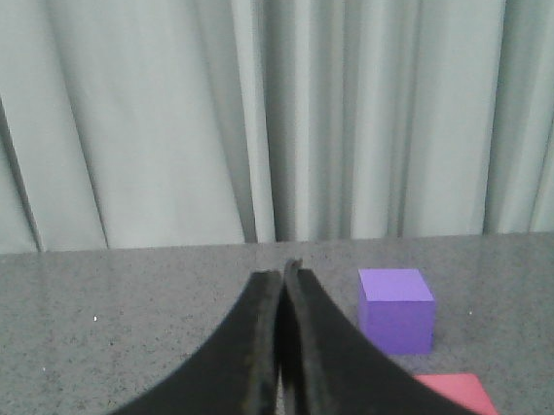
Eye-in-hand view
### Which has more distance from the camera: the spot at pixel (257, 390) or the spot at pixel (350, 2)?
The spot at pixel (350, 2)

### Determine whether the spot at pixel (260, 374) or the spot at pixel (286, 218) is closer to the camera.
The spot at pixel (260, 374)

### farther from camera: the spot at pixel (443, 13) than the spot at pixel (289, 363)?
Yes

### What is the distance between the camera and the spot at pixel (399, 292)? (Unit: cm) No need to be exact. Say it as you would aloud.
Forty-five centimetres

